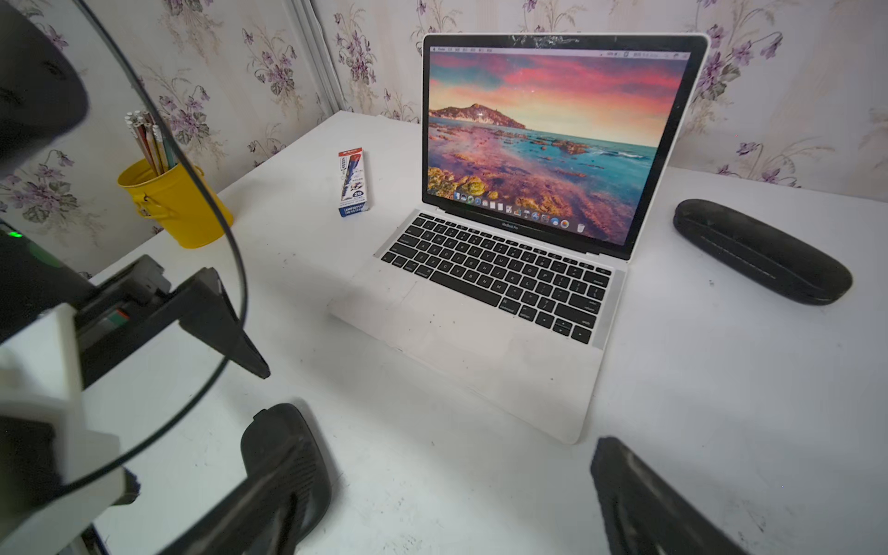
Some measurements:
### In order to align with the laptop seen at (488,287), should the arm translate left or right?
My answer: right.

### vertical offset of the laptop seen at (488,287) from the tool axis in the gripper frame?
You'd move 9.3 centimeters down.

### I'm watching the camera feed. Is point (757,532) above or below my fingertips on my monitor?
Point (757,532) appears below the fingertips in the 2D image.

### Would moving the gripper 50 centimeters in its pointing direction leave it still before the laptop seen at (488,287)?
No

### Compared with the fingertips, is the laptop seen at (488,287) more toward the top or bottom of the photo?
The laptop seen at (488,287) is nearer the top of the photo than the fingertips.

